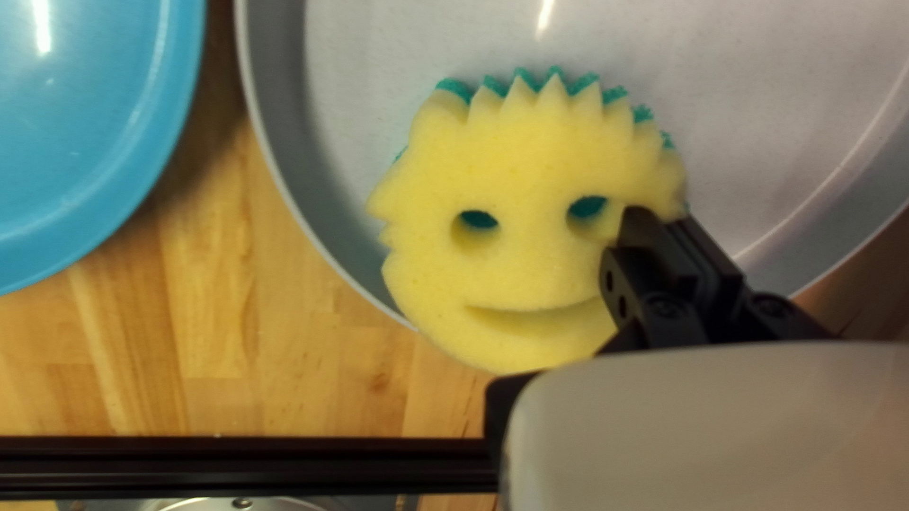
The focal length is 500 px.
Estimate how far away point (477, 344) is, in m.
0.171
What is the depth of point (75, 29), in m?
0.153
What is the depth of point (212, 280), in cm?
20.7
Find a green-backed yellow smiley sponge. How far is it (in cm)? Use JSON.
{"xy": [521, 260], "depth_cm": 15.7}
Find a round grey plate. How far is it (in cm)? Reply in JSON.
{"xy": [776, 76], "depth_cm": 18.5}
